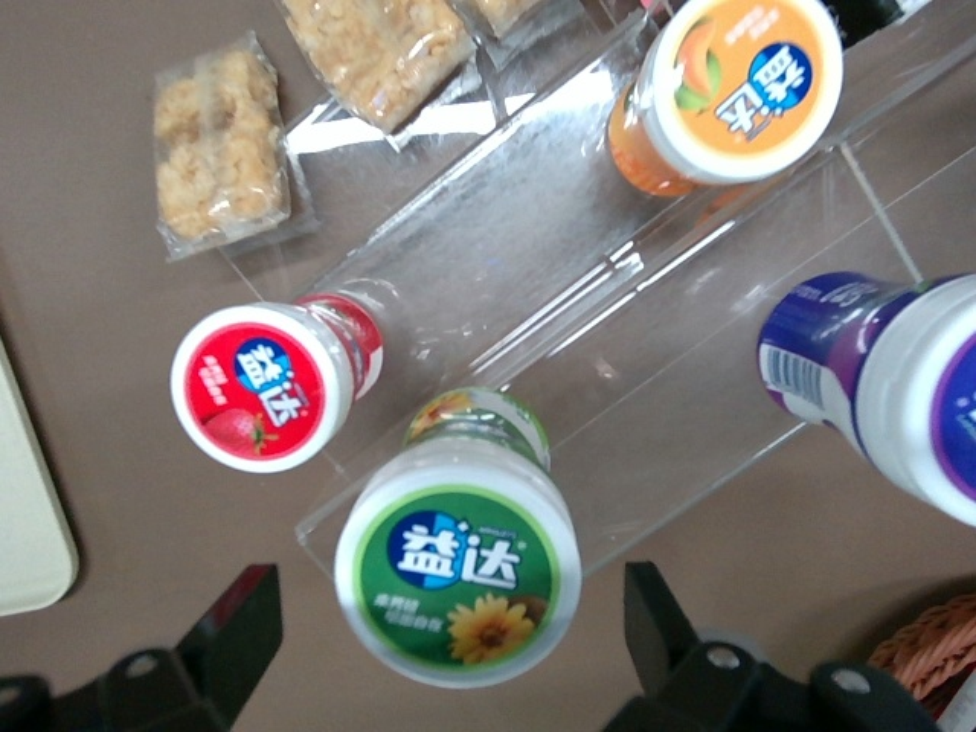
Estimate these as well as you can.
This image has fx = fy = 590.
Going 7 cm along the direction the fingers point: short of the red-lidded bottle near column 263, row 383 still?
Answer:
No
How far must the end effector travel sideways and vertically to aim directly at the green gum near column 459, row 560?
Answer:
Right by 0.2 cm, up by 1.5 cm
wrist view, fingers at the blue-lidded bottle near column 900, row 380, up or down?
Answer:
Up
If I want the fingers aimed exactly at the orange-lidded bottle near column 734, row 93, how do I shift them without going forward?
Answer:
Right by 7.8 cm, up by 12.9 cm
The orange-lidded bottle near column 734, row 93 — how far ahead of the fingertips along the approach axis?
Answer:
2.9 cm
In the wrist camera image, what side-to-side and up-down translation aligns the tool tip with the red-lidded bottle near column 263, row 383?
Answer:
Left by 6.3 cm, up by 4.4 cm
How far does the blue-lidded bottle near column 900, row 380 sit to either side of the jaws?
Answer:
Right by 9.6 cm
